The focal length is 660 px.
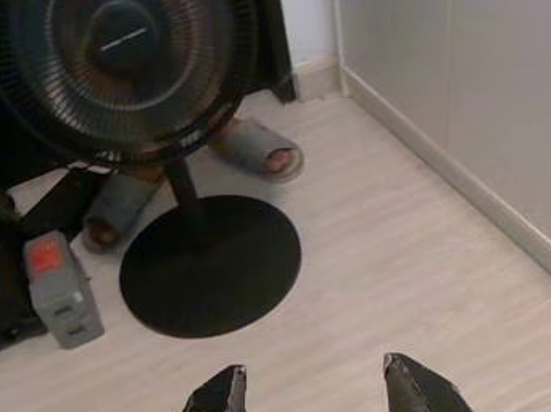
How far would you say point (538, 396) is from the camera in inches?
34.55

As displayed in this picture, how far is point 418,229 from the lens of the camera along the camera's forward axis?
3.705 feet

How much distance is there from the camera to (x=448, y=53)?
104.1 cm

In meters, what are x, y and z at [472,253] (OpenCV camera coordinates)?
(0.321, 0.079, 1.071)

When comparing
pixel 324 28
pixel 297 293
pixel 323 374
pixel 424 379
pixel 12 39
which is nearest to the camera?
pixel 424 379

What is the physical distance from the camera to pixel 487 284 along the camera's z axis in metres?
1.025

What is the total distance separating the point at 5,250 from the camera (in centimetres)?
99.6

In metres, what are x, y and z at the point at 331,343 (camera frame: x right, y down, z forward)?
(0.085, 0.211, 0.989)

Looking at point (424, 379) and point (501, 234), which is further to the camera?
point (501, 234)

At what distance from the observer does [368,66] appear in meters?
1.307

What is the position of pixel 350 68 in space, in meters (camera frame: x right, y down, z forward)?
(0.153, -0.275, 1.379)

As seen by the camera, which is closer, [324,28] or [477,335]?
[477,335]

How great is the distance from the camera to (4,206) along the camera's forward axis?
3.687 ft

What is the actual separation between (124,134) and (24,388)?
45.3 cm

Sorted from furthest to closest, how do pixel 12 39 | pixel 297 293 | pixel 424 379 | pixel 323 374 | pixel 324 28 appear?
pixel 324 28 → pixel 297 293 → pixel 323 374 → pixel 12 39 → pixel 424 379

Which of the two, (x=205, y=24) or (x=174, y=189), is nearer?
(x=205, y=24)

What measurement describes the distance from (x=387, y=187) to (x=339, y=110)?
260mm

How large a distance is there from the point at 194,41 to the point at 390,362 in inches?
31.61

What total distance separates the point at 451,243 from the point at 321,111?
0.452 m

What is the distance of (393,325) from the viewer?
99.6 centimetres

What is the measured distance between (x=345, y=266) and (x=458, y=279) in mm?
182

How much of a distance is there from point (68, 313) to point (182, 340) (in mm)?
183

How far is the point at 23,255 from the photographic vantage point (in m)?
1.088
